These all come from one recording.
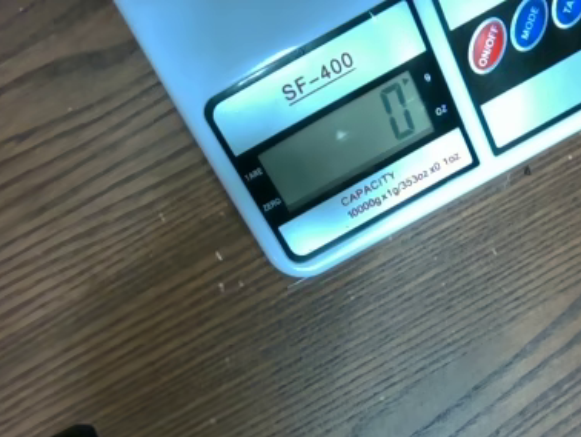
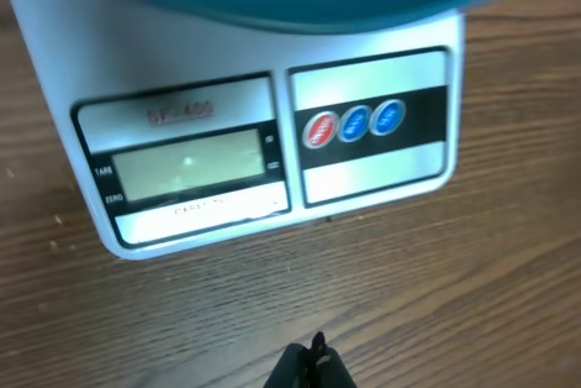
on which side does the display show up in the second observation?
left
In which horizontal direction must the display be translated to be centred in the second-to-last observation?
left
